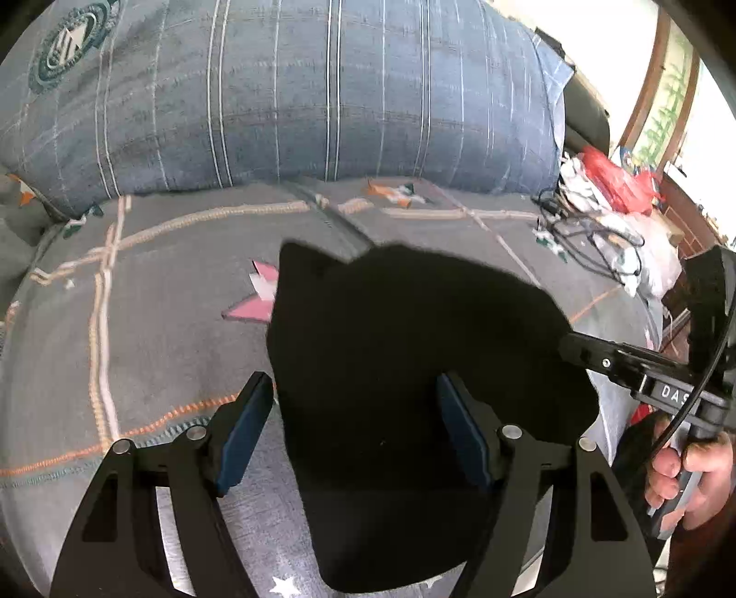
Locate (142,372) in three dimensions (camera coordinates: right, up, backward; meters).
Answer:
(-0.132, -0.044, -0.136)

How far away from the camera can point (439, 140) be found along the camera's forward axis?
1.311ft

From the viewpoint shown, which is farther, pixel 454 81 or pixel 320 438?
pixel 454 81

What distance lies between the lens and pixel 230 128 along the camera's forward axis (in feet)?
0.905

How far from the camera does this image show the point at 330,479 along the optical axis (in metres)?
0.110

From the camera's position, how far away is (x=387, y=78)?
314 mm

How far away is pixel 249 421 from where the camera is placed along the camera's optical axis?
88 millimetres

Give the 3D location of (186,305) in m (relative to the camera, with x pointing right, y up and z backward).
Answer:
(-0.119, -0.003, -0.176)

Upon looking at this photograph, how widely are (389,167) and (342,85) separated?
152 millimetres

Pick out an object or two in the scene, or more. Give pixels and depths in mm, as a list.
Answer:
- grey bed cover (152, 322): 159 mm
- blue pillow (295, 92): 283 mm

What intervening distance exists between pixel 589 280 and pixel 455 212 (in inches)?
9.88

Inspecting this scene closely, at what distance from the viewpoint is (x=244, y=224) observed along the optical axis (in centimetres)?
24.9

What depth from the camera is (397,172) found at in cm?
42.0

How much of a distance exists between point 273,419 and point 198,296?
0.105 m

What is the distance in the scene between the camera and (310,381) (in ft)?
0.435

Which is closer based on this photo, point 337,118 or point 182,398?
point 182,398

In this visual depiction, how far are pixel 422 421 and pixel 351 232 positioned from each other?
7.47 inches

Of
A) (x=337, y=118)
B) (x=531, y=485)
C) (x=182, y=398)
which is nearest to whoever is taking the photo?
(x=531, y=485)
